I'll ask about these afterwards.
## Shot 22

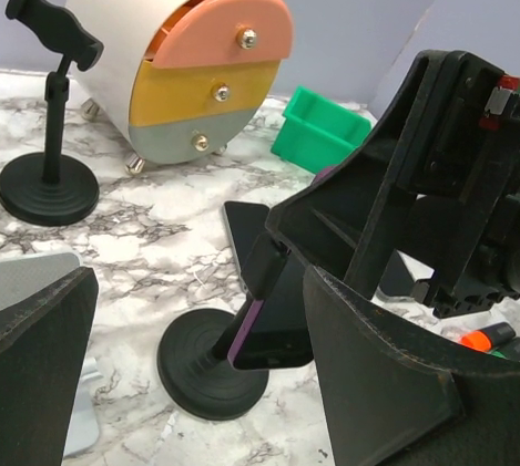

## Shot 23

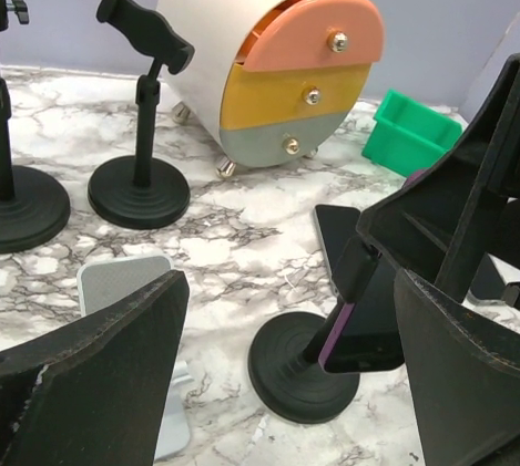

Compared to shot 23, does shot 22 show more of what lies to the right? Yes
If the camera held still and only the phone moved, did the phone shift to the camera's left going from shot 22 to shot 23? No
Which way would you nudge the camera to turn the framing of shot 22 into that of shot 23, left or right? Left
